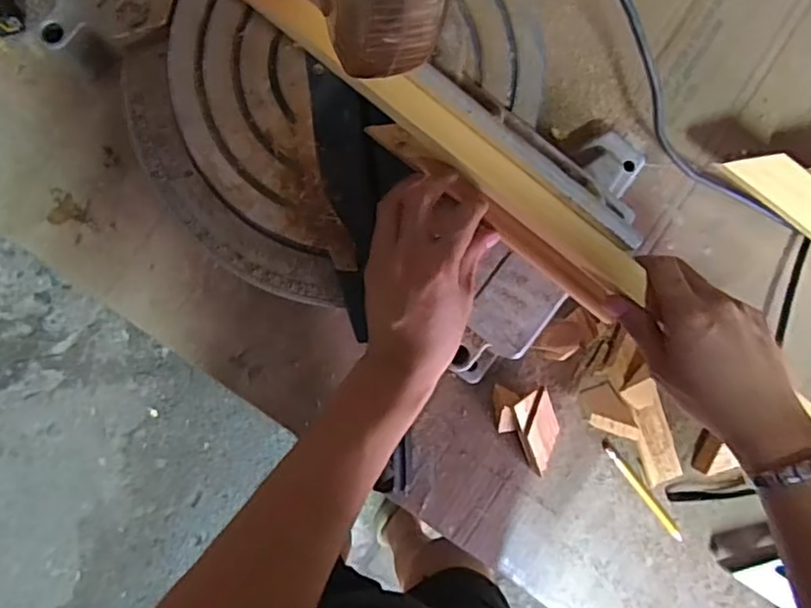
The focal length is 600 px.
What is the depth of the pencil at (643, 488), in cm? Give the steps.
Edge pixels: (602, 440), (682, 541)
True size parallel to the image plane ≈ 11.6 cm
Size in pixels = sqrt((682 - 602)^2 + (541 - 440)^2) = 129 px
Depth = focal length * true size / size in pixels = 600 * 11.6 / 129 = 54.0 cm
